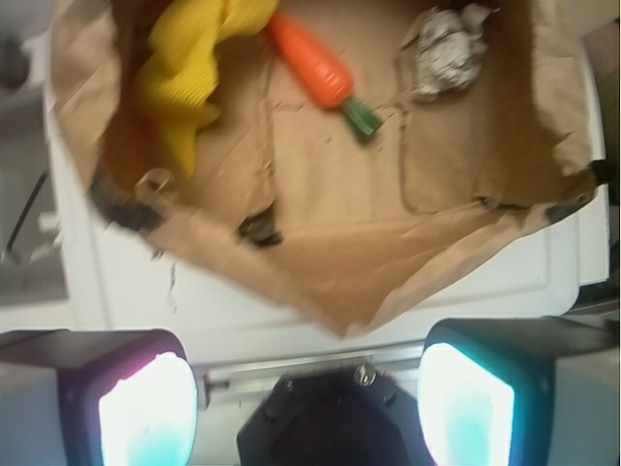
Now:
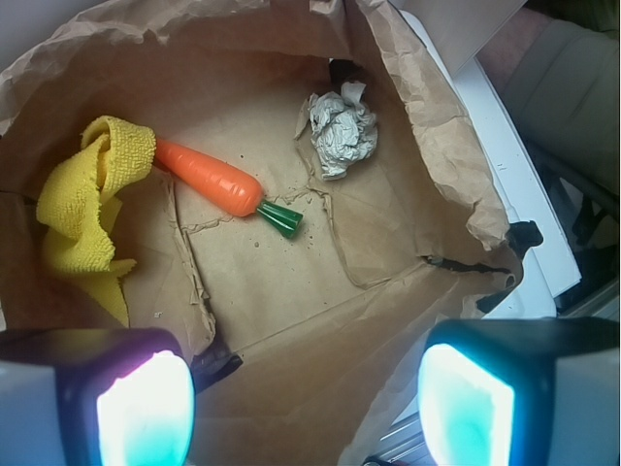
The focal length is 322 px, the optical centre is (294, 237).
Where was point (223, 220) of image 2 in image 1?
[305, 107]
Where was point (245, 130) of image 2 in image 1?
[354, 27]
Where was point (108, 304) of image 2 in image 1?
[179, 149]
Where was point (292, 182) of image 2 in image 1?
[380, 91]
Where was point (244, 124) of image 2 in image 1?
[354, 20]
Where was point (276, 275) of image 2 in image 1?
[337, 172]
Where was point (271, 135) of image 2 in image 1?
[376, 39]
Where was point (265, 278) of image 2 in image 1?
[327, 171]
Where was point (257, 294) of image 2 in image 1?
[315, 184]
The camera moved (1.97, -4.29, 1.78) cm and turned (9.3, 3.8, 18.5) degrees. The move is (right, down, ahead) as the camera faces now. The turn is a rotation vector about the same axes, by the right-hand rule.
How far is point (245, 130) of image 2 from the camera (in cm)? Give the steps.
Same point in image 1: (354, 27)
Lens distortion: too large to triangulate
Depth ≈ 24.4 cm
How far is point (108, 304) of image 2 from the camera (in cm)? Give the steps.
Same point in image 1: (179, 149)
Lens distortion: too large to triangulate
Depth ≈ 22.6 cm
